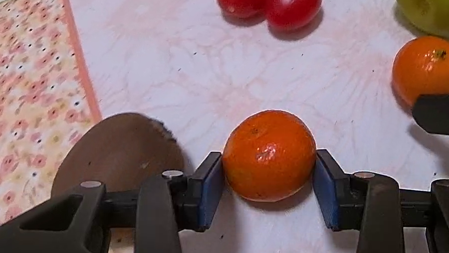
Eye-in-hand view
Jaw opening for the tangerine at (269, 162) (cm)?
The estimated width of the tangerine at (269, 162) is 3.5 cm.
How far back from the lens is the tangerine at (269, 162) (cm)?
The camera sees the tangerine at (269, 162) at a depth of 13.2 cm.
